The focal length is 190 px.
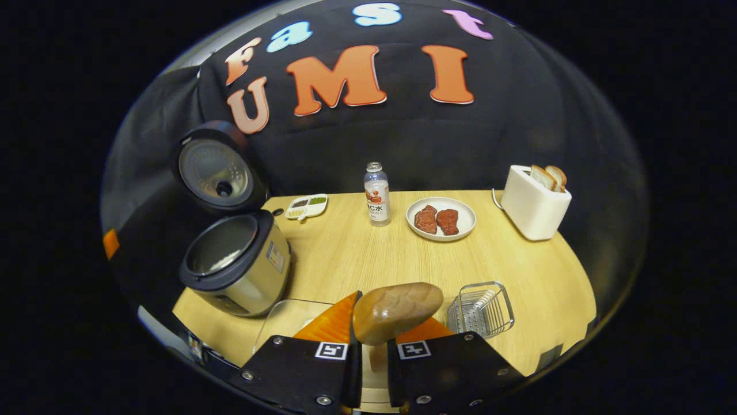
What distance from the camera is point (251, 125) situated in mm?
623

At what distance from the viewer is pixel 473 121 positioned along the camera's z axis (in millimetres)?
499

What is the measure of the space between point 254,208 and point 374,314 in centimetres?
39.3

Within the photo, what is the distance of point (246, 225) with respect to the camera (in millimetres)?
323

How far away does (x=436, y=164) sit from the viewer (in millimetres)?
636

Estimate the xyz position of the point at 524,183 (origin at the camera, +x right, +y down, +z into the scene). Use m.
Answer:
(0.413, -0.083, 0.356)

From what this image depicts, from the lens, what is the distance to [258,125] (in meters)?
0.621

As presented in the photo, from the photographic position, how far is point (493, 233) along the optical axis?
412 mm

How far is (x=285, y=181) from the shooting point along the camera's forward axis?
0.794m

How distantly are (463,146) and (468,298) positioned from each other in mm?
568

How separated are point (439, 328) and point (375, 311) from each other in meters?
0.049

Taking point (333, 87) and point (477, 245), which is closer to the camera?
point (477, 245)

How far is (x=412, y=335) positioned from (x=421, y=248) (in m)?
0.357

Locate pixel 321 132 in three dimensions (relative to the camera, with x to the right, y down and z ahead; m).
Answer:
(-0.180, -0.336, 0.629)

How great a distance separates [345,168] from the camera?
71.2 centimetres

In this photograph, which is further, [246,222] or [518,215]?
[518,215]
